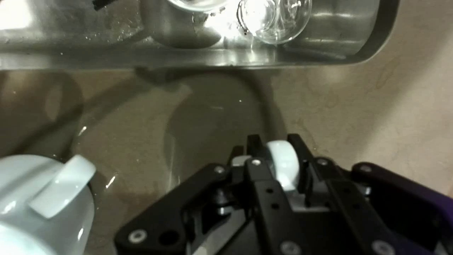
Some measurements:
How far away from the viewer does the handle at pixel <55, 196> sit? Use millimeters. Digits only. 122
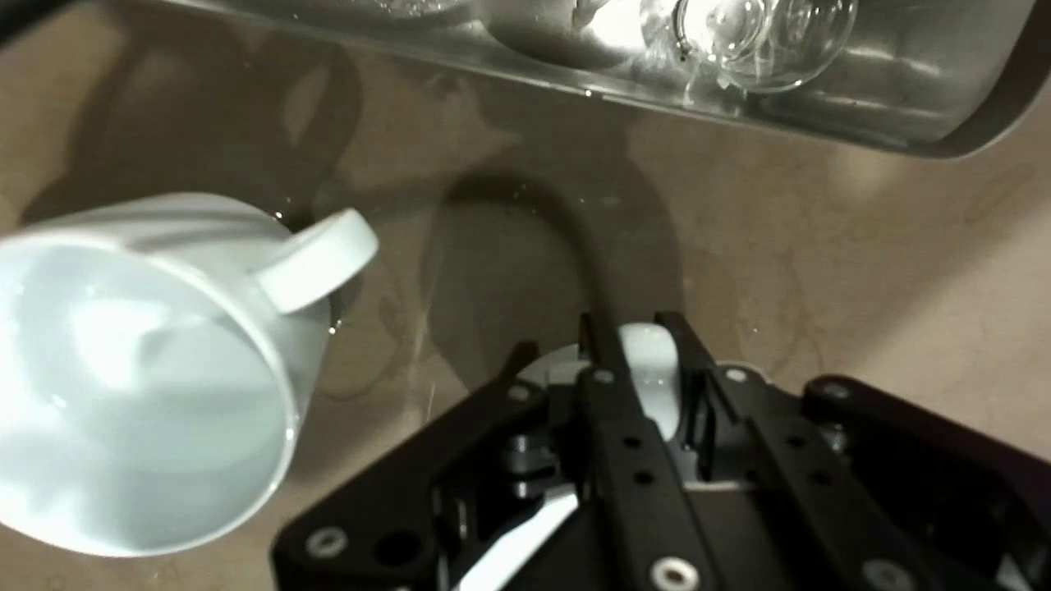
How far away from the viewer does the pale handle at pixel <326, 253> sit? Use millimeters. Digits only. 146
